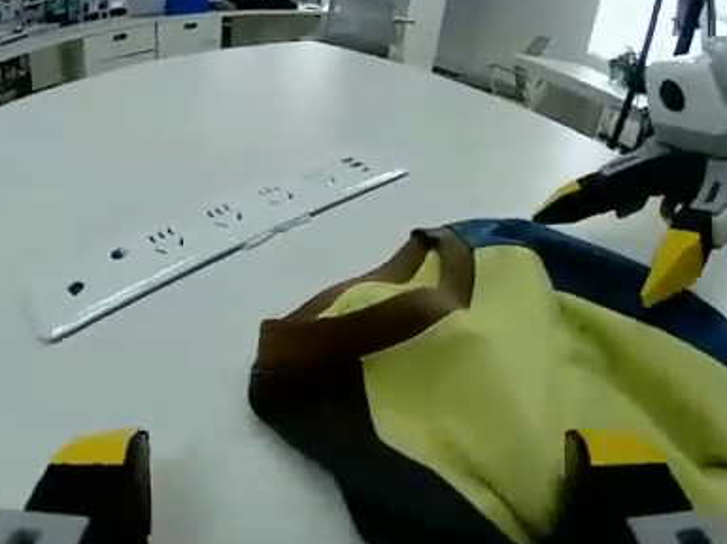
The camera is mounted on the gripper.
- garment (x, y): (542,408)
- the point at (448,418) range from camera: 134 millimetres.
